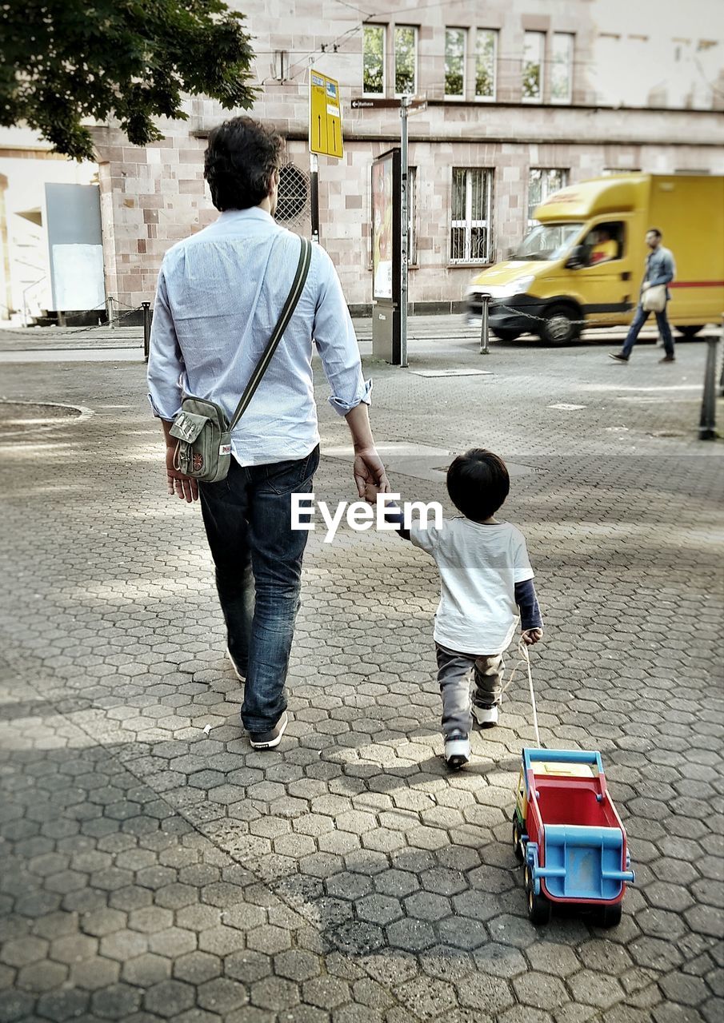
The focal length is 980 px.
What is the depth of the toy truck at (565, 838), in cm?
177.8
